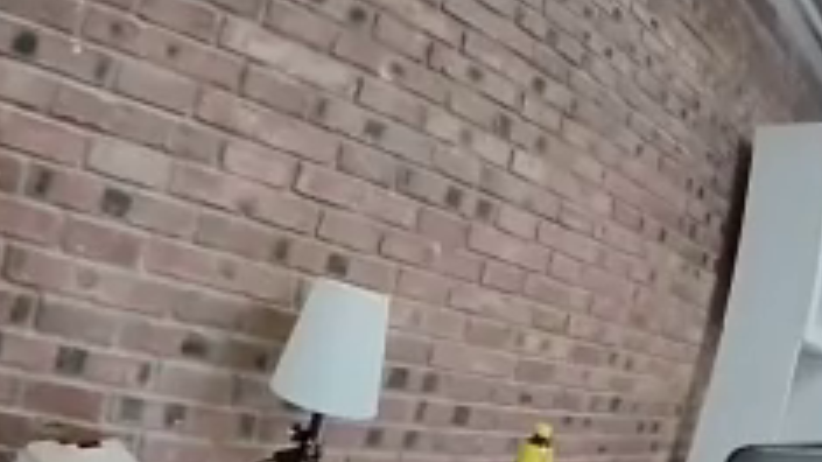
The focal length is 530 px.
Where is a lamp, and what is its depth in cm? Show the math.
Pixel: (337, 355)
Edge pixels: (274, 380), (378, 388)
Apparent size = √((378 - 274)² + (388 - 380)²) = 104 px
True size ≈ 14.4 cm
Depth = focal length · true size / apparent size = 530 · 14.4 / 104 = 73.4 cm
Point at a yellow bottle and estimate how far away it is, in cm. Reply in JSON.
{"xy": [536, 456], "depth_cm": 89.4}
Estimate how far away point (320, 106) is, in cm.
84.0
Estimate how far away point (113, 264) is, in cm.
70.7
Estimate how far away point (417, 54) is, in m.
0.924
